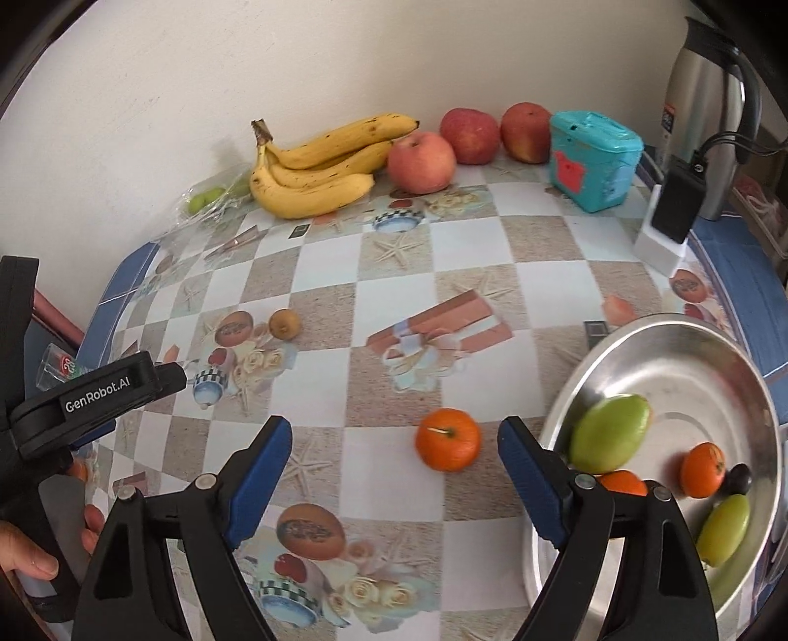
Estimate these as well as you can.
Operator: Tell me if the tangerine at (447, 439) would slide into a 7 centimetres opening without touching the sides. (Y/N)
Robot: Y.
Operator: what is distance of the tangerine at (447, 439) to the camera
Use centimeters. Digits only.
Robot: 15.1
